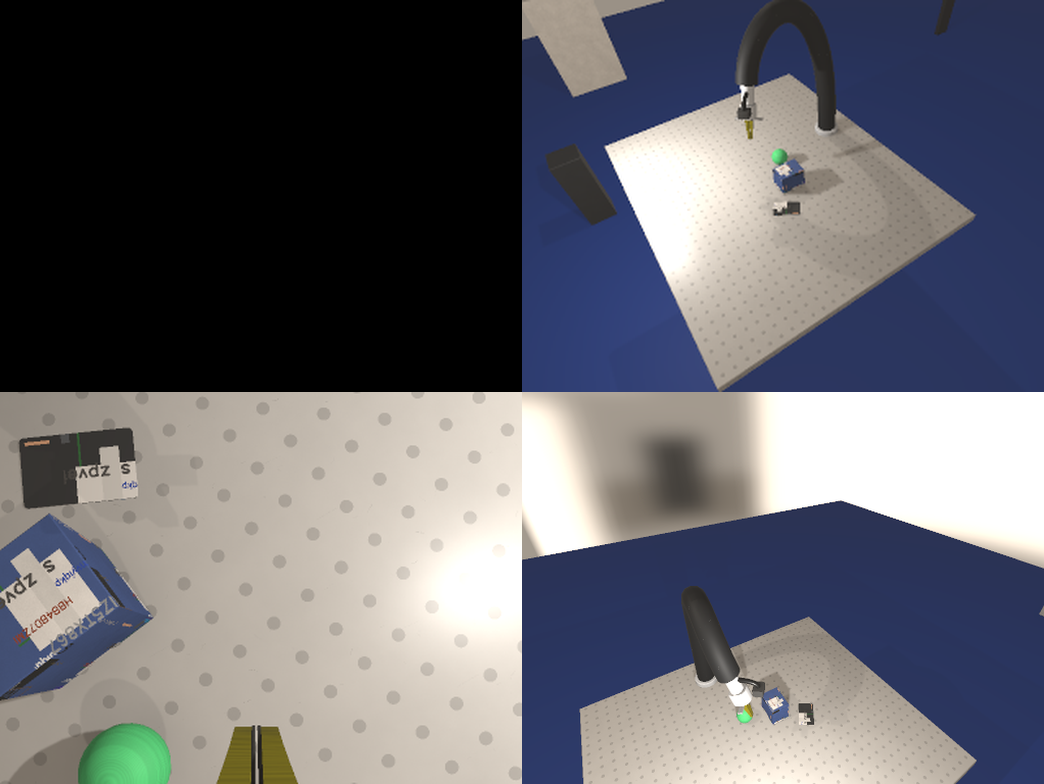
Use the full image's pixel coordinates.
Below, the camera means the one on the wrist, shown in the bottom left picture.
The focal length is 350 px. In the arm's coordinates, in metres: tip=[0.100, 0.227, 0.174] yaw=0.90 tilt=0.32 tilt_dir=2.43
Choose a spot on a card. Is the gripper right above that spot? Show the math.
Card: at (78, 468)
Where the gripper would land: (252, 684)
Error right in the image ≈ -0.129 m
Error up in the image ≈ 0.164 m
Image right, in the arm's axes = (cos(yaw), sin(yaw)) = (cos(0.90), sin(0.90)) = (0.622, 0.783)
Image up, in the arm's axes = (-sin(yaw), cos(yaw)) = (-0.783, 0.622)
Move = error right * image right + error up * image up = -0.129 * (0.622, 0.783) + 0.164 * (-0.783, 0.622) = (-0.209, 0.001) m
New position = tip + move = (0.100, 0.227) + (-0.209, 0.001) = (-0.109, 0.228) m
Length of the move = sqrt((-0.209)^2 + 0.001^2) = 0.209 m
Lined up (within 0.02 m)? 0.209 >= 0.02, so no
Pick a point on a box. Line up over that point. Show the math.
Box: at (38, 611)
Where the gripper would land: (252, 684)
Error right in the image ≈ -0.116 m
Error up in the image ≈ 0.048 m
Image right, in the arm's axes = (cos(yaw), sin(yaw)) = (cos(0.90), sin(0.90)) = (0.622, 0.783)
Image up, in the arm's axes = (-sin(yaw), cos(yaw)) = (-0.783, 0.622)
Move = error right * image right + error up * image up = -0.116 * (0.622, 0.783) + 0.048 * (-0.783, 0.622) = (-0.110, -0.061) m
New position = tip + move = (0.100, 0.227) + (-0.110, -0.061) = (-0.010, 0.166) m
Length of the move = sqrt((-0.110)^2 + (-0.061)^2) = 0.126 m
Lined up to begin with (within 0.02 m)? 0.126 >= 0.02, so no
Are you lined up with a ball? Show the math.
Ball: at (123, 770)
Where the gripper would land: (252, 684)
Error right in the image ≈ -0.075 m
Error up in the image ≈ -0.043 m
Image right, in the arm's axes = (cos(yaw), sin(yaw)) = (cos(0.90), sin(0.90)) = (0.622, 0.783)
Image up, in the arm's axes = (-sin(yaw), cos(yaw)) = (-0.783, 0.622)
Move = error right * image right + error up * image up = -0.075 * (0.622, 0.783) + (-0.043) * (-0.783, 0.622) = (-0.013, -0.085) m
New position = tip + move = (0.100, 0.227) + (-0.013, -0.085) = (0.087, 0.142) m
Length of the move = sqrt((-0.013)^2 + (-0.085)^2) = 0.086 m
Lined up (within 0.02 m)? 0.086 >= 0.02, so no
